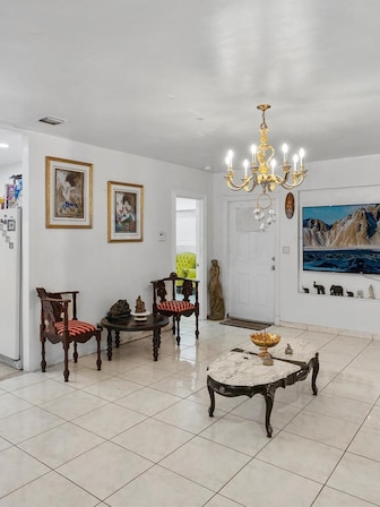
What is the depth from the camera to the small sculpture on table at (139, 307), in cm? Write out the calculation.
Opposite edges: (138, 295), (146, 320)
True size across the line of sight ≈ 31.3 cm
Size in pixels = √((146 - 138)² + (320 - 295)²) = 26 px
Focal length ≈ 390 px
Distance from the camera = focal length · true size / size in pixels = 390 · 31.3 / 26 = 469.5 cm
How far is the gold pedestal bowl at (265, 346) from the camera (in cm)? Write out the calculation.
Opposite edges: (265, 330), (265, 365)
True size across the line of sight ≈ 29.9 cm
Size in pixels = 365 - 330 = 35 px
Distance from the camera = focal length · true size / size in pixels = 390 · 29.9 / 35 = 333.2 cm
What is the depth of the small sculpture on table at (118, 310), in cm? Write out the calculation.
Opposite edges: (106, 313), (130, 313)
True size across the line of sight ≈ 28.2 cm
Size in pixels = 130 - 106 = 24 px
Distance from the camera = focal length · true size / size in pixels = 390 · 28.2 / 24 = 458.2 cm
